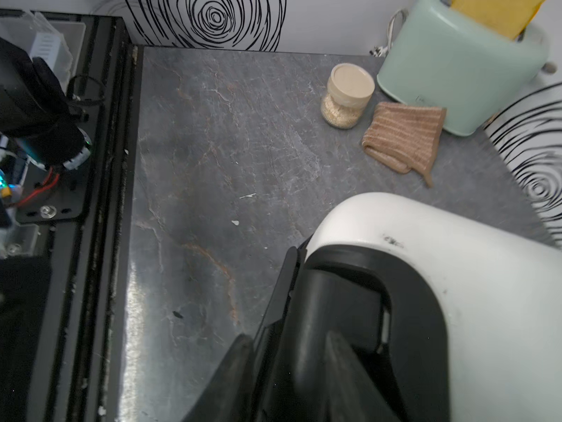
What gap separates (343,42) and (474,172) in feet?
1.350

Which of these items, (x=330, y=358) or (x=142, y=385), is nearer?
(x=330, y=358)

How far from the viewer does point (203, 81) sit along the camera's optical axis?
0.450 metres

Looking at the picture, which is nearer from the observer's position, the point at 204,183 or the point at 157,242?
the point at 157,242

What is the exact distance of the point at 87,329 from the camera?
27.6 centimetres

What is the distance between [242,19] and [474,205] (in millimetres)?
586

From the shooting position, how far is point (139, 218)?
1.080ft

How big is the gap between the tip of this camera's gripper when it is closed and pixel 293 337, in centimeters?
1.0

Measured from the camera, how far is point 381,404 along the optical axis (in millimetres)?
54

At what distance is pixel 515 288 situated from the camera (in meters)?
0.103

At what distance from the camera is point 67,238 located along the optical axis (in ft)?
1.001

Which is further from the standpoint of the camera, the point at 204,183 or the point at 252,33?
the point at 252,33

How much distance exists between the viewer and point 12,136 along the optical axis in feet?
0.898

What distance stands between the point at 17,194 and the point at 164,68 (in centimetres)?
29.3

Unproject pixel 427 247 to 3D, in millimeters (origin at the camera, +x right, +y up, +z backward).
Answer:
(73, -17, -115)

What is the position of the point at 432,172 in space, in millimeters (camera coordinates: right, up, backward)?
(289, 68, -437)

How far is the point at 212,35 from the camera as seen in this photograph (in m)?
0.533

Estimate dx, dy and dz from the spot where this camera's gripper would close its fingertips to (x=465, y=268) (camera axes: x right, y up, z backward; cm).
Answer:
(8.4, 2.5, -1.4)

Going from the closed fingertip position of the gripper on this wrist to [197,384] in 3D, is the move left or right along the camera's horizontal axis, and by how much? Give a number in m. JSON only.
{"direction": "left", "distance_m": 0.095}

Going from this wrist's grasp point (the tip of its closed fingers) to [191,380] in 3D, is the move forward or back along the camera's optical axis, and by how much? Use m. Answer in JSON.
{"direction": "forward", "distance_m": 0.168}

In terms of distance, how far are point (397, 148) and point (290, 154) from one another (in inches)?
7.84

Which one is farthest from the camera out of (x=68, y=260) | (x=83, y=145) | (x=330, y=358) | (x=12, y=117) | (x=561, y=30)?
(x=561, y=30)

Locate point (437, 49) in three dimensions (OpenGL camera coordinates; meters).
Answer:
(0.269, 0.257, -0.391)

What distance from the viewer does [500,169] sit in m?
0.467

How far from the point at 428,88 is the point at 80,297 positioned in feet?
2.033

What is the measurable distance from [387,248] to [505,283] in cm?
5.4

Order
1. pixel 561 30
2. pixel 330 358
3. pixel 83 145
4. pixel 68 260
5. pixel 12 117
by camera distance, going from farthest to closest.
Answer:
pixel 561 30
pixel 83 145
pixel 68 260
pixel 12 117
pixel 330 358
